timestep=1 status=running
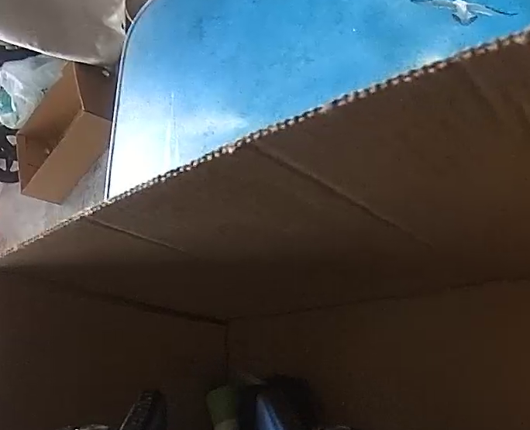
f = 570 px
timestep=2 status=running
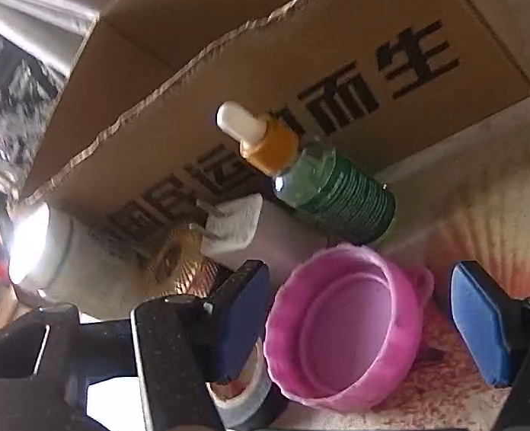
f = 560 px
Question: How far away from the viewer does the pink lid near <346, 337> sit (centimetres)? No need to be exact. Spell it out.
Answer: Twenty-six centimetres

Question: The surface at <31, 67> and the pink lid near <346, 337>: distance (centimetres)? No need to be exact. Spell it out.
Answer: One hundred ninety-two centimetres

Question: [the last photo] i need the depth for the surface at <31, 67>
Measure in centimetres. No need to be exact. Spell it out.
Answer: One hundred eighty-seven centimetres

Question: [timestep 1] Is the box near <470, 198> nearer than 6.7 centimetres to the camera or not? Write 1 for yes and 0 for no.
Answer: 0

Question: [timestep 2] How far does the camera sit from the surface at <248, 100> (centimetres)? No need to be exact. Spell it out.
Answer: Twenty-six centimetres

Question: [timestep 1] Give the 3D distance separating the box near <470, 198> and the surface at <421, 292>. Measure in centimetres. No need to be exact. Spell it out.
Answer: Seven centimetres

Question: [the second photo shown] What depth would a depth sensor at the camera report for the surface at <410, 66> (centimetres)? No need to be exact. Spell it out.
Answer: Twenty-four centimetres

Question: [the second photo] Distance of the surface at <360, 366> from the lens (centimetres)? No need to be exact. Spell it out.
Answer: Twenty-five centimetres

